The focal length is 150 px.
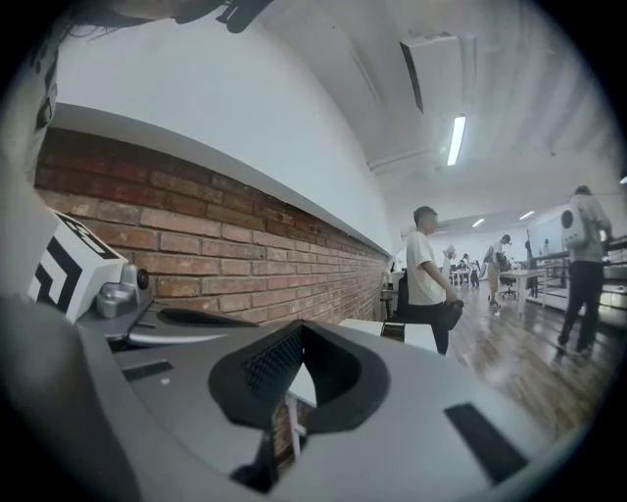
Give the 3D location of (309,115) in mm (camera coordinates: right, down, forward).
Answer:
(17, -806, 696)

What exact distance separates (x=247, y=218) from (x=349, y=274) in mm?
942

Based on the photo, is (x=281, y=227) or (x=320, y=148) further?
(x=320, y=148)

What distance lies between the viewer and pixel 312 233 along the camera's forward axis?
820 millimetres

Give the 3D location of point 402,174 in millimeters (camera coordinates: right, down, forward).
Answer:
(1889, -1511, 2419)

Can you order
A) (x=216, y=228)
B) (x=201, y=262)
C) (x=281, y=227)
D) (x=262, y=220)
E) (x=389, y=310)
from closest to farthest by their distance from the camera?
1. (x=201, y=262)
2. (x=216, y=228)
3. (x=262, y=220)
4. (x=281, y=227)
5. (x=389, y=310)

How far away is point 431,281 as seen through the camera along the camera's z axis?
39.39 inches

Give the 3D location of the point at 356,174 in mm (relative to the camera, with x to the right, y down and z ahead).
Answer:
(477, -735, 1281)

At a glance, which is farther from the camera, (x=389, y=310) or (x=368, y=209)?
(x=389, y=310)

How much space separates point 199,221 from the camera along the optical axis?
36.7 cm

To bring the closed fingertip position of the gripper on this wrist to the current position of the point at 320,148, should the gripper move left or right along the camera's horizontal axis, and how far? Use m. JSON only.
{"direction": "right", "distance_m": 0.091}

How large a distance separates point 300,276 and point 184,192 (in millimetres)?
565

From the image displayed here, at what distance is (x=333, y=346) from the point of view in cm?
7.6

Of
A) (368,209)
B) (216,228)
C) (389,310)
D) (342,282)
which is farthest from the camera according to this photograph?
(389,310)

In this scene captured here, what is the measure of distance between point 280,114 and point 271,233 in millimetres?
527

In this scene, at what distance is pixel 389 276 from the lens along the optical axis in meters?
2.382

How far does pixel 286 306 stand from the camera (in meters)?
0.610

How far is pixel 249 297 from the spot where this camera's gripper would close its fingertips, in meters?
0.429

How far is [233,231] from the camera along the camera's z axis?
45.7 cm

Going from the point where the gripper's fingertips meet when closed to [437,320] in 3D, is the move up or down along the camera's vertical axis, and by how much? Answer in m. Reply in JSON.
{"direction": "down", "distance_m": 0.554}

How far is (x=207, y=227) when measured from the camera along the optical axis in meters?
0.386

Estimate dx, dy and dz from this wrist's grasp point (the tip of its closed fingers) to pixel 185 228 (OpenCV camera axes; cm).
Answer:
(-32.2, -11.3, 22.9)

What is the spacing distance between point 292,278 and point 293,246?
0.491 feet

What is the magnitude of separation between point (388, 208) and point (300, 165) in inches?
129.62

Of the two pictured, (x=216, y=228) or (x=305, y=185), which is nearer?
(x=216, y=228)

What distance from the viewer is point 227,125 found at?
0.315 metres

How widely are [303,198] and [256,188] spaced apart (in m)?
0.192
